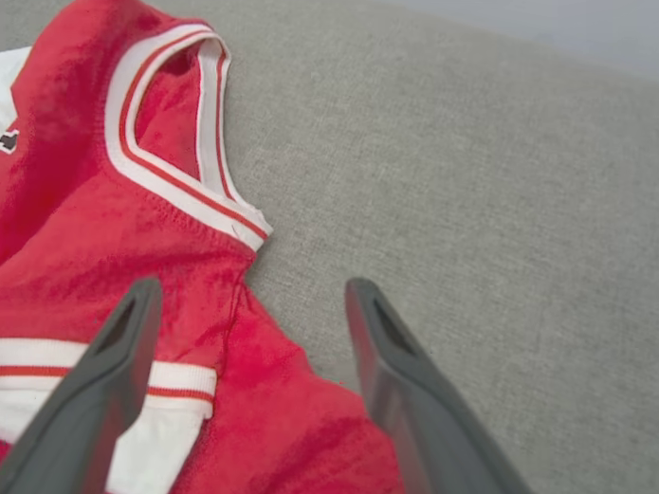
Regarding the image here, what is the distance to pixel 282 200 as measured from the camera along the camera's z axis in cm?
24.4

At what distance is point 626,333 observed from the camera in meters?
0.233

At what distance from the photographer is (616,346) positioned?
0.228m

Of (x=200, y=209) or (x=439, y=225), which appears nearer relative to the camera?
(x=200, y=209)

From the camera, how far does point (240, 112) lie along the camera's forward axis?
0.275 meters

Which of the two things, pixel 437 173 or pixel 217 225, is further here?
pixel 437 173

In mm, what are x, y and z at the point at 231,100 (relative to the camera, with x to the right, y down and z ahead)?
(-59, -90, 280)

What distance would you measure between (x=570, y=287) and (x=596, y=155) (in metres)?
0.099

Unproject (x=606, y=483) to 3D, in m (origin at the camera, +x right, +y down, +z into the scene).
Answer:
(0.108, 0.093, 0.196)

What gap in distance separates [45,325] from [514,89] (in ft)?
1.009

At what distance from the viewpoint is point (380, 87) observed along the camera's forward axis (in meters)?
0.304

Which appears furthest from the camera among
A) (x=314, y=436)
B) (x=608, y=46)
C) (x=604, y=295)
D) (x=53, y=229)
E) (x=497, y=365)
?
(x=608, y=46)

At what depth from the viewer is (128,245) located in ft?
0.587

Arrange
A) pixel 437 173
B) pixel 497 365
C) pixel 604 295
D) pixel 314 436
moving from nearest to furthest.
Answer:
pixel 314 436 → pixel 497 365 → pixel 604 295 → pixel 437 173

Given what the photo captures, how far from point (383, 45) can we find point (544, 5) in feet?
0.858

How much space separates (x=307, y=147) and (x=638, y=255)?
177mm

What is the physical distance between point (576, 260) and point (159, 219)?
0.202 meters

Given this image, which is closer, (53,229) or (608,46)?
(53,229)

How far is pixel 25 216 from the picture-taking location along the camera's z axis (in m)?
0.184

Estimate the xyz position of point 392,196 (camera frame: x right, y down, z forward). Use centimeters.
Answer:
(3.2, -2.6, 25.5)

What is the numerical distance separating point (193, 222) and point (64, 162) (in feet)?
0.235

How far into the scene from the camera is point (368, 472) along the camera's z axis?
16.0 centimetres

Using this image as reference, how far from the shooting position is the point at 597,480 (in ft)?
0.644
